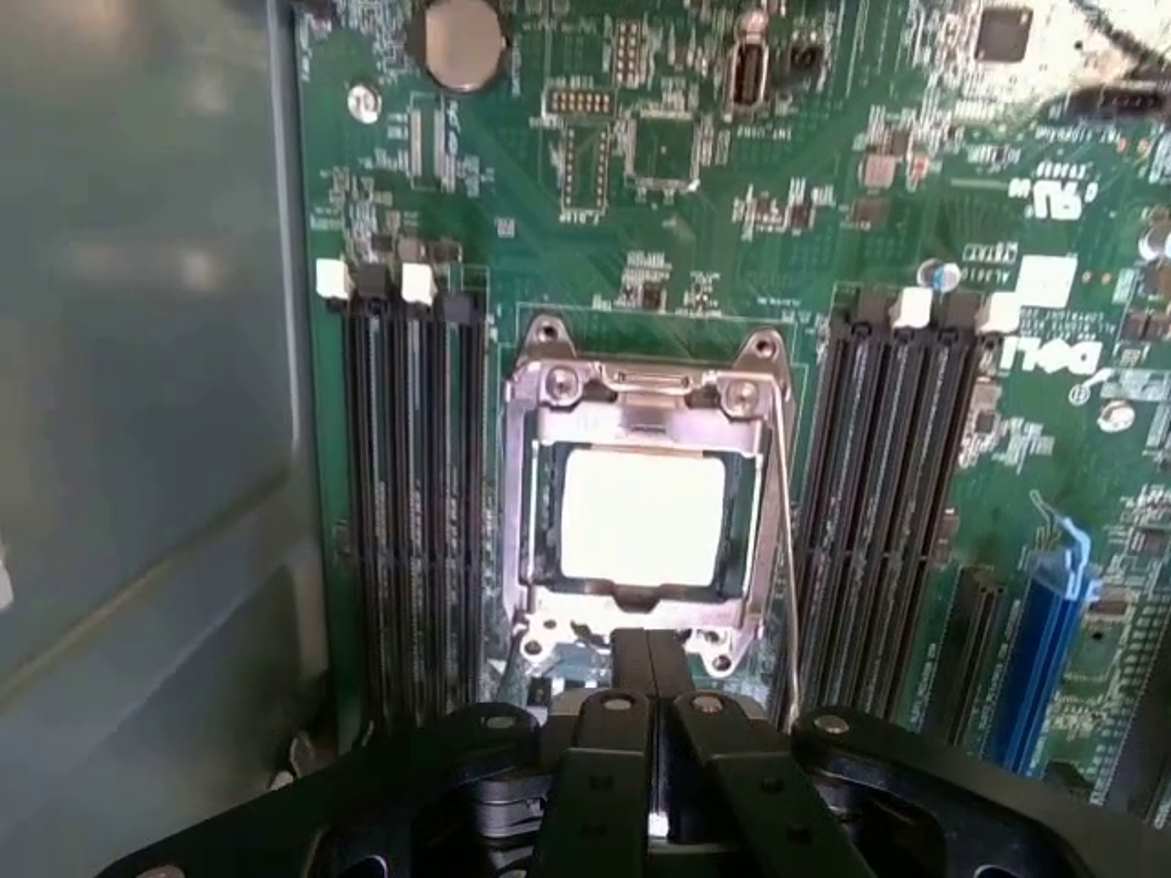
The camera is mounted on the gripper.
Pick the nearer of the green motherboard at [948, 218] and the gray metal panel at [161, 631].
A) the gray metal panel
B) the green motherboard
A) the gray metal panel
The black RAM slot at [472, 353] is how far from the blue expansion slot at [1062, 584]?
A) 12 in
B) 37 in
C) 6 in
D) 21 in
C) 6 in
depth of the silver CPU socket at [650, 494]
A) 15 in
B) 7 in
B) 7 in
